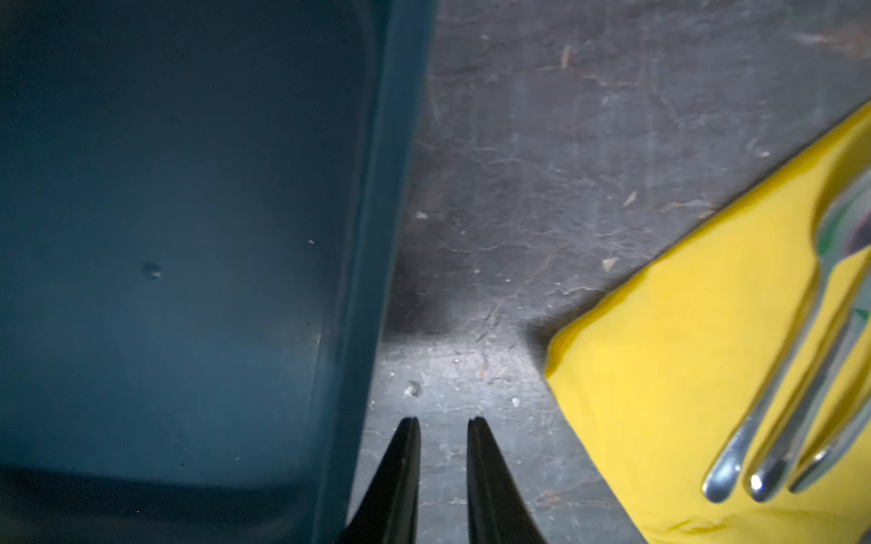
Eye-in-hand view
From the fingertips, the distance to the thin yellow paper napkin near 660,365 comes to 4.1in.
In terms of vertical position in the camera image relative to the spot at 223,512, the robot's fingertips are further up.
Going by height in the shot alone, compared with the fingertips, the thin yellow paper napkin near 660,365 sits higher.
